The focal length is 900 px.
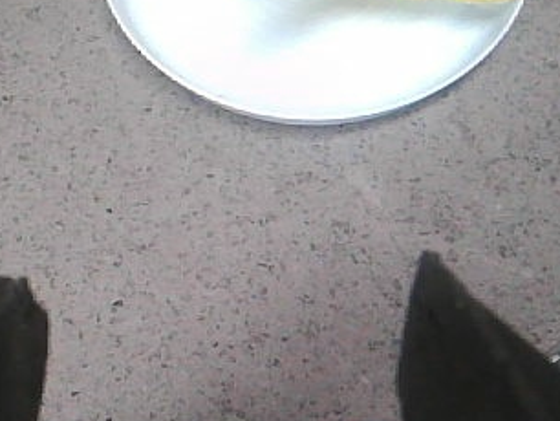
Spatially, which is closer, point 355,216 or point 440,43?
point 355,216

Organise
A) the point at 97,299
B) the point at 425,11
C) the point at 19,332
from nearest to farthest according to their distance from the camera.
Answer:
the point at 19,332 < the point at 97,299 < the point at 425,11

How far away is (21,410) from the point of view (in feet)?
0.367

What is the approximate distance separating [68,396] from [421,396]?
0.733 ft

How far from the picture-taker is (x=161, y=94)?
363 mm

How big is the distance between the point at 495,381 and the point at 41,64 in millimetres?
309

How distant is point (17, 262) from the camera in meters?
0.334

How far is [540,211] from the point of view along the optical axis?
1.135 feet

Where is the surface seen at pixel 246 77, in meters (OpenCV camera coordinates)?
(-0.014, -0.054, 0.360)

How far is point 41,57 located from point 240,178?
0.103 meters

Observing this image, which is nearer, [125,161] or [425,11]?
[125,161]

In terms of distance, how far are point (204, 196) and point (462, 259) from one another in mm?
99

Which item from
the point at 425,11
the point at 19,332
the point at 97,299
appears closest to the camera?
the point at 19,332

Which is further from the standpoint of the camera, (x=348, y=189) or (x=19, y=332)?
(x=348, y=189)

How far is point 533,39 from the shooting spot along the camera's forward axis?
376 mm

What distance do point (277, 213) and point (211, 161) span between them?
3.4 cm

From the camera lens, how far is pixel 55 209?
34.3 cm

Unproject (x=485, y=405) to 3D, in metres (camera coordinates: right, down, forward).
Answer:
(0.022, 0.020, 0.099)

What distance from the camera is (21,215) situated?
13.47 inches

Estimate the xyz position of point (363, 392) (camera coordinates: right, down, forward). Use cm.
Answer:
(2.8, 6.2, 31.8)

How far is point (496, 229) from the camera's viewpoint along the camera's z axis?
0.343 meters

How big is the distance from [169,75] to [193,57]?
2.3cm

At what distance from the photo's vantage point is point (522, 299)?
33.3 cm
